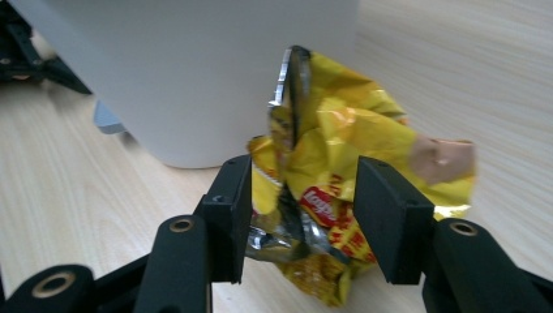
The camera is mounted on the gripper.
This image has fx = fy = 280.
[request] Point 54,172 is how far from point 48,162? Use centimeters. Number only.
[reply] 1.6
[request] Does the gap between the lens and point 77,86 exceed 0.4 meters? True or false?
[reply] False.
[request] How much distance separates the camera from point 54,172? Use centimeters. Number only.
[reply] 24.1
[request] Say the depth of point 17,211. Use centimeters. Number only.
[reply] 22.2
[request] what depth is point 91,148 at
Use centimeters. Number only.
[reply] 25.3
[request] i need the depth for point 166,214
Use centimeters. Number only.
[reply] 20.4
